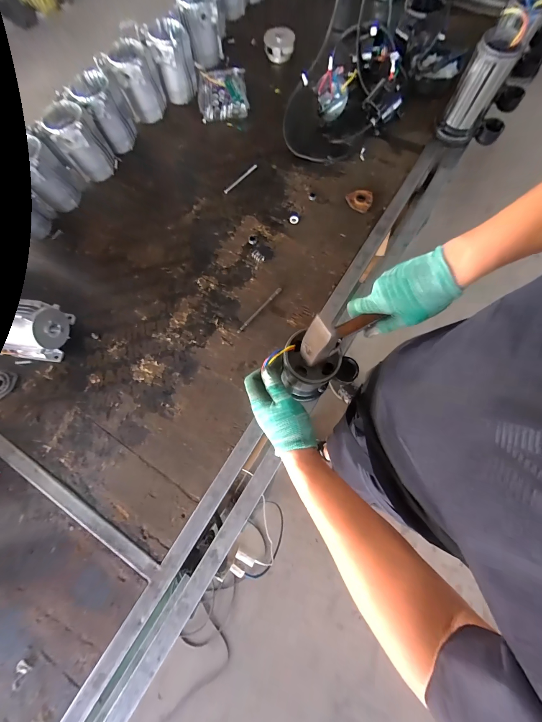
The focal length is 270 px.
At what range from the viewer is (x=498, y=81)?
23.05 inches

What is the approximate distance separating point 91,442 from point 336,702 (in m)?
1.406

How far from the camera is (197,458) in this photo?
565mm

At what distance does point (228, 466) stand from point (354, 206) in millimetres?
705

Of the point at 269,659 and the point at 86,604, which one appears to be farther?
the point at 269,659

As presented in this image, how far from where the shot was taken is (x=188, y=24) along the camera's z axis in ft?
2.485

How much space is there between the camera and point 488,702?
0.596 ft

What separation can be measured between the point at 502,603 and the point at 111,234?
0.939 metres

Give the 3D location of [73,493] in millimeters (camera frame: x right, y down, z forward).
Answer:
(-406, 272, 547)

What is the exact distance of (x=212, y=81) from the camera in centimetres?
79.5

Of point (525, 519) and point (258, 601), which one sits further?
point (258, 601)

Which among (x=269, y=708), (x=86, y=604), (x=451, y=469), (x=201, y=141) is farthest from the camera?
(x=269, y=708)

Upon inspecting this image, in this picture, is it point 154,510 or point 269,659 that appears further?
point 269,659

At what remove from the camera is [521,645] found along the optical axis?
151 mm

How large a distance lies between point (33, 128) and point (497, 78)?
1075 millimetres

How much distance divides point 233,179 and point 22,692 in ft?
3.858

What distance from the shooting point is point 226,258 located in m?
0.682

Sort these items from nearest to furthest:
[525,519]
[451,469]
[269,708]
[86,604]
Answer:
[525,519]
[451,469]
[86,604]
[269,708]

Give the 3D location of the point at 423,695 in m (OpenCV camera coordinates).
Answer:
(0.133, 0.294, 0.234)

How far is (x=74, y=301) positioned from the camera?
2.179 ft

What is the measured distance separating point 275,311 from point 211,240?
10.45 inches

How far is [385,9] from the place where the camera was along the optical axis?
0.899m

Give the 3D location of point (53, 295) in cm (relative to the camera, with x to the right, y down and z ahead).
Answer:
(-54.6, -16.4, 66.8)
